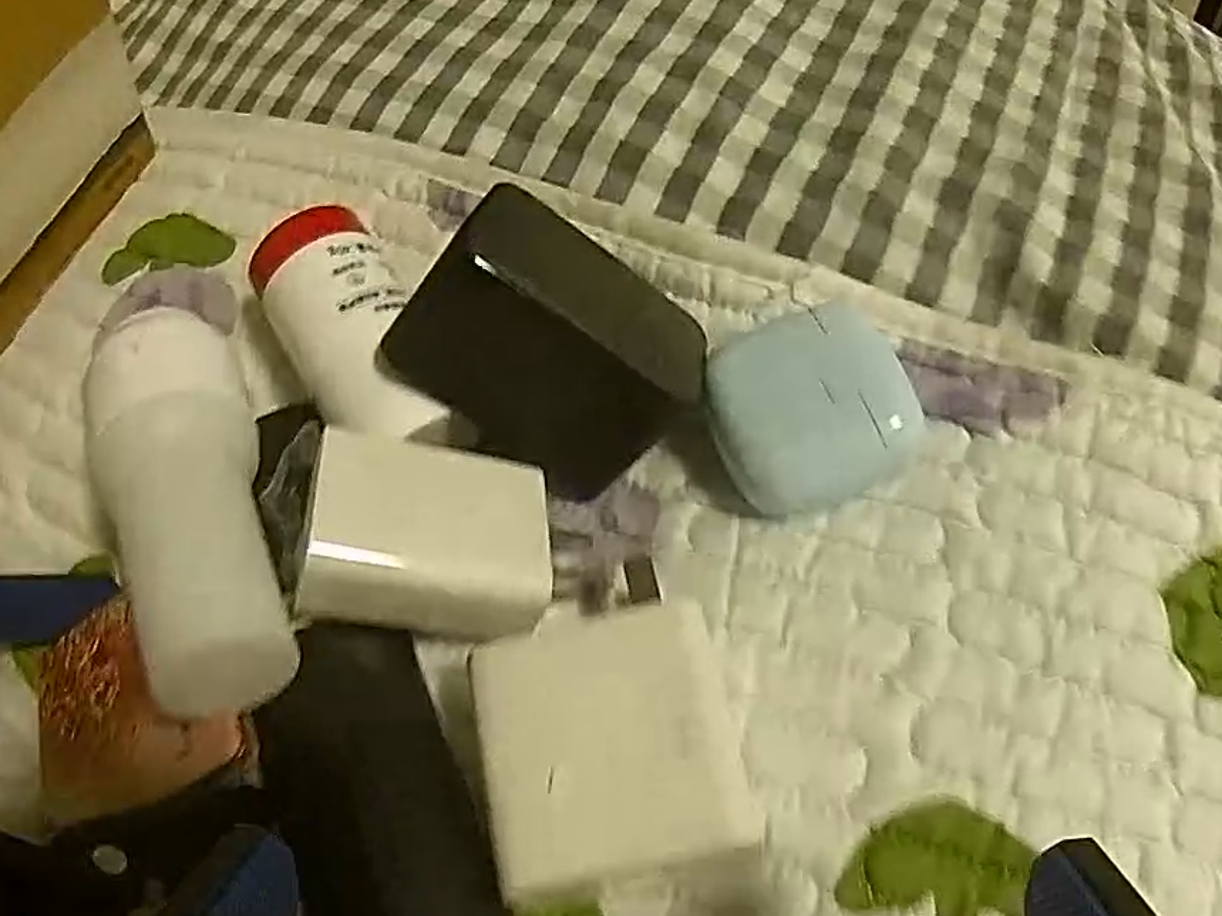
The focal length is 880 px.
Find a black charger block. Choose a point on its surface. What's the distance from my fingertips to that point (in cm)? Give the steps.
Where the fingertips would meet: at (672, 825), depth: about 12.9 cm
Black charger block: at (566, 361), depth: about 18.2 cm
Ahead = object depth - fingertip depth = 18.2 - 12.9 = 5.3 cm
Right of the fingertips: about -2.2 cm
Down from the fingertips: about -8.4 cm
Total distance = sqrt(ahead^2 + right^2 + down^2) = sqrt(5.3^2 + (-2.2)^2 + (-8.4)^2) = 10.2 cm
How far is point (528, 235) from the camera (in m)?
0.18
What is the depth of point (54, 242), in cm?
22.4
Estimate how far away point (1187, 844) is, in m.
0.16
